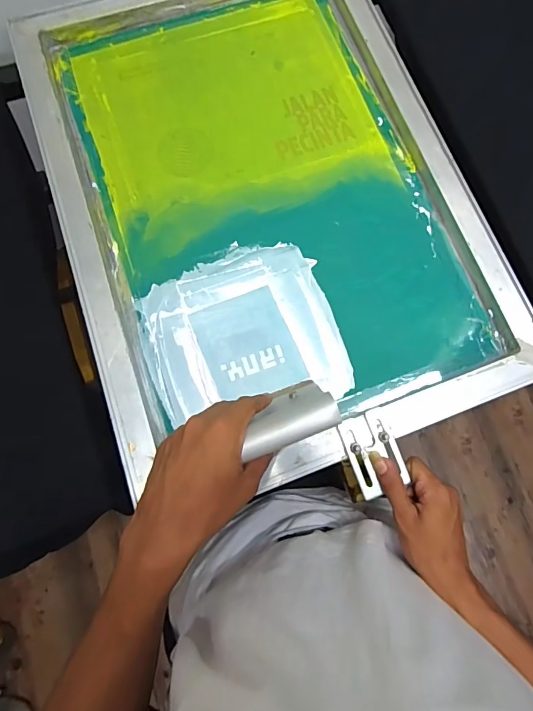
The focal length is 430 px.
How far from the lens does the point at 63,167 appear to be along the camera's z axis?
0.519 m

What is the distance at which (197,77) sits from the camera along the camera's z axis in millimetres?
560

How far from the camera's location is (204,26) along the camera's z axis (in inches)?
22.74

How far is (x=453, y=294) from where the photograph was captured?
0.487 m

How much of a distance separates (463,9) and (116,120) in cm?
53.4

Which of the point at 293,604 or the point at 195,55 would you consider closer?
the point at 293,604

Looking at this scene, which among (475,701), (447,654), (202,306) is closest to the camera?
(475,701)

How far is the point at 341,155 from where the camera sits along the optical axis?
1.736 ft

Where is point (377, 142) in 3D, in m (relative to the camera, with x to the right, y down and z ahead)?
(0.146, -0.280, 0.530)

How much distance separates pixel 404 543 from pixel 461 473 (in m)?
1.037

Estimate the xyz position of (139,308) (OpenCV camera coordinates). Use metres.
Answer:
(-0.145, -0.058, 0.504)

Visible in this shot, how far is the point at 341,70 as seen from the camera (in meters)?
0.553

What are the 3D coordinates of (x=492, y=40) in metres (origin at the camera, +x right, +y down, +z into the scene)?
(0.331, -0.462, 0.567)

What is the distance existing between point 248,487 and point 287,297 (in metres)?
0.231

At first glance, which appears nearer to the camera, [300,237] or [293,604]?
[293,604]

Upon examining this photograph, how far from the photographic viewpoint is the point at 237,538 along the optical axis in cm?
50.7

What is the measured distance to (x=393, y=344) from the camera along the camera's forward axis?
19.03 inches

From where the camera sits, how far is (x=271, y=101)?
54.8 cm

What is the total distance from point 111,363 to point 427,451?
1.119 meters

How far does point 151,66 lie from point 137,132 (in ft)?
0.349

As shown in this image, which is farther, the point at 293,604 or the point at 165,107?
the point at 165,107

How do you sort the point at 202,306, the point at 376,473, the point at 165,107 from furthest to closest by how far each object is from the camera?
the point at 165,107 → the point at 202,306 → the point at 376,473

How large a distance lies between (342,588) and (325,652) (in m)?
0.065
